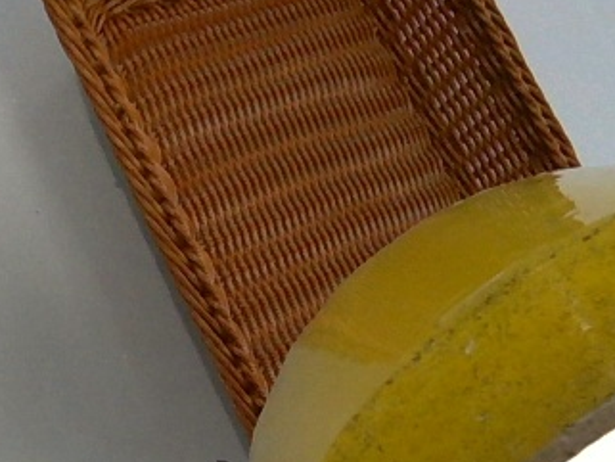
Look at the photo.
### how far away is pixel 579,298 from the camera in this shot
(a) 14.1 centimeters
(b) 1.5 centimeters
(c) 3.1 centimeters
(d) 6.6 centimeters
d

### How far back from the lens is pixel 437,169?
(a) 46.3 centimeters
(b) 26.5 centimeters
a

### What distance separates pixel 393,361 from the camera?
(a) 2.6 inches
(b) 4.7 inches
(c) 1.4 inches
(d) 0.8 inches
a

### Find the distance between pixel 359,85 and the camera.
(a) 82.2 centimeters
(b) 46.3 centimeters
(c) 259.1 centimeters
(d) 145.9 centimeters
b

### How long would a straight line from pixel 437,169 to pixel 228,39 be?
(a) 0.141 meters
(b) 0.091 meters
a

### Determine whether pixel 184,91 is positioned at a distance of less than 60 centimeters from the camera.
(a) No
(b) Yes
b

